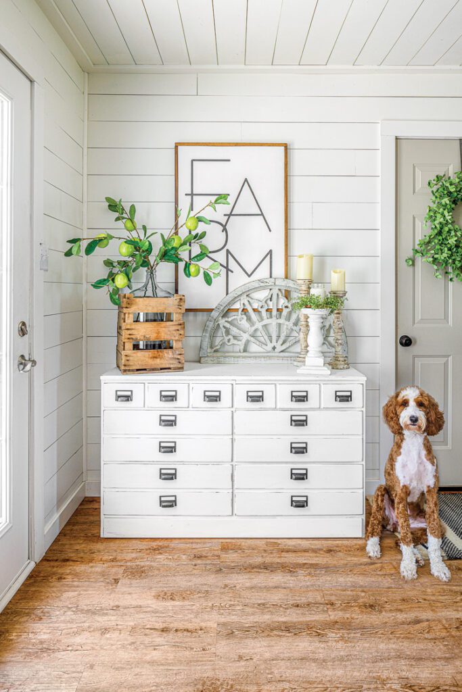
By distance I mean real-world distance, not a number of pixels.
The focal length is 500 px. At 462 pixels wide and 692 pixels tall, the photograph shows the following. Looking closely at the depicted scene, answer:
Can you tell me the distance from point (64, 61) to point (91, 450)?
2109mm

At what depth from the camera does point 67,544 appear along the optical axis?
2.40 meters

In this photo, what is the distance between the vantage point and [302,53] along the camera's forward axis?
2.64m

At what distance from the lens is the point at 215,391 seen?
243cm

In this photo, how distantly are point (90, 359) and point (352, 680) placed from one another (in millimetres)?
2065

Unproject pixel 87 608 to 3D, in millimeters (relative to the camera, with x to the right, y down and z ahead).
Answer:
(-545, 998, 1894)

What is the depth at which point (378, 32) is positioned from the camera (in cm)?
243

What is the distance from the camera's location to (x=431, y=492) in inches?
87.4

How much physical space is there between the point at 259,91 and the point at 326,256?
102cm

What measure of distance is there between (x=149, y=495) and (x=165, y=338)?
0.78m

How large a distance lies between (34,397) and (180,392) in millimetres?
660

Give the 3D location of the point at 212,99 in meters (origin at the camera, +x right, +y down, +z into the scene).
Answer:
(-0.10, -1.41, 2.85)

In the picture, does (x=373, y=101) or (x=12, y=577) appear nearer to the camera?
(x=12, y=577)

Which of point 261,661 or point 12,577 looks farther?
point 12,577

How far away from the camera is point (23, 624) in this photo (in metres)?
1.79

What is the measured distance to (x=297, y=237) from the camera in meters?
2.90

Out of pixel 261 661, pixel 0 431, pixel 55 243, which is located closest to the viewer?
pixel 261 661

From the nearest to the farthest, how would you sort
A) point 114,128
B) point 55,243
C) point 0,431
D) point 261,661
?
point 261,661, point 0,431, point 55,243, point 114,128

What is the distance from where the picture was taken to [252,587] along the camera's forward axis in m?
2.04

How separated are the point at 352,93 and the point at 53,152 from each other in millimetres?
1703

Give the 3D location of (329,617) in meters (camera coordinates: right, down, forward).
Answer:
(0.36, 1.00, 1.84)

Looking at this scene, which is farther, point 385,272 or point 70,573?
point 385,272

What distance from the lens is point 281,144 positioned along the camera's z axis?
284 cm
